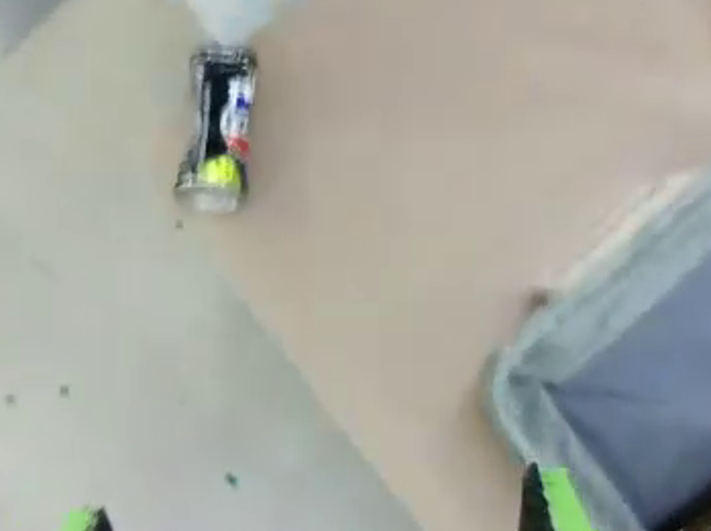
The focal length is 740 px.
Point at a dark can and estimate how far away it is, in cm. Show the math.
Position in the image: (223, 123)
Edge pixels: (208, 209), (225, 45)
Size in pixels = sqrt((225 - 208)^2 + (209 - 45)^2) = 165 px
Actual size: about 11.9 cm
Depth = focal length * actual size / size in pixels = 740 * 11.9 / 165 = 53.4 cm
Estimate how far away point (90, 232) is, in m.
1.596
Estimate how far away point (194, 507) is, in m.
1.426
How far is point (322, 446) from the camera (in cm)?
138.3
